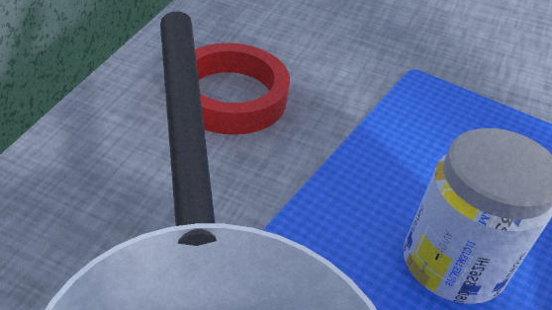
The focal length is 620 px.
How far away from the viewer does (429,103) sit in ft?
1.911

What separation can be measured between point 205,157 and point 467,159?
154mm

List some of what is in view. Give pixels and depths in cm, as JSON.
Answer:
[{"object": "jar", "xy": [482, 214], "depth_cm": 36.7}]

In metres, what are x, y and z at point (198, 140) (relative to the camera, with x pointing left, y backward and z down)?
(0.046, -0.359, -0.008)

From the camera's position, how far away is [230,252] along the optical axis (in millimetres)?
337

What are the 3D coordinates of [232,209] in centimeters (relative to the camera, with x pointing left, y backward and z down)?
(3.3, -46.4, 4.2)

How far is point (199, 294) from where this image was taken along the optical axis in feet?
1.189

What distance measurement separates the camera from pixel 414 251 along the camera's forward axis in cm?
42.2

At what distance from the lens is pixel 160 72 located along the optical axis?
580 millimetres

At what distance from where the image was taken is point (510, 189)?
36.1cm

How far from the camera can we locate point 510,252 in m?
0.380

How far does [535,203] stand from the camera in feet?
1.169
